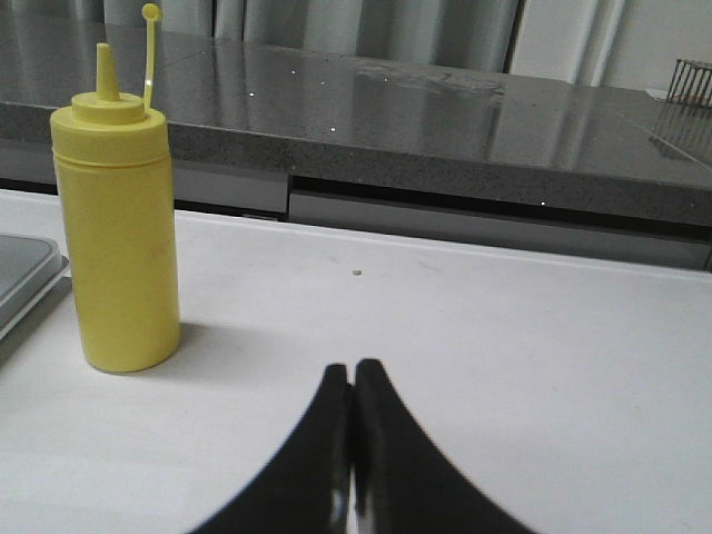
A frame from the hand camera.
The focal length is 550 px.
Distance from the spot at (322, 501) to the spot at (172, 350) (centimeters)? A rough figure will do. 33 cm.
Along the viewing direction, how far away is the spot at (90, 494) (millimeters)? 278 mm.
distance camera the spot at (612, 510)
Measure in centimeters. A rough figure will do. 30 cm.
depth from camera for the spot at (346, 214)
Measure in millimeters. 594 mm.
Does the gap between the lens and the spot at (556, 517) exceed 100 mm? Yes.
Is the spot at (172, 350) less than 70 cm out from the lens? Yes.
